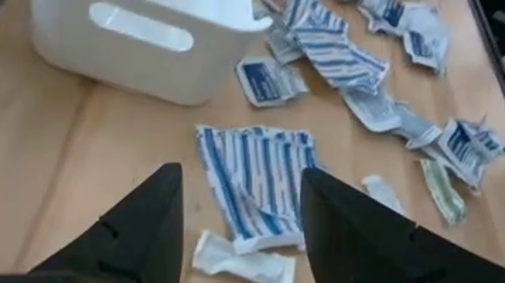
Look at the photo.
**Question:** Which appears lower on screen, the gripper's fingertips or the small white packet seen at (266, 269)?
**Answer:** the small white packet seen at (266, 269)

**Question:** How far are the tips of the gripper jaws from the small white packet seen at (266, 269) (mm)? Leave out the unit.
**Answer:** 161

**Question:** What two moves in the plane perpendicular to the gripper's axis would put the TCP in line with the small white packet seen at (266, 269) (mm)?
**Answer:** right by 23, down by 115

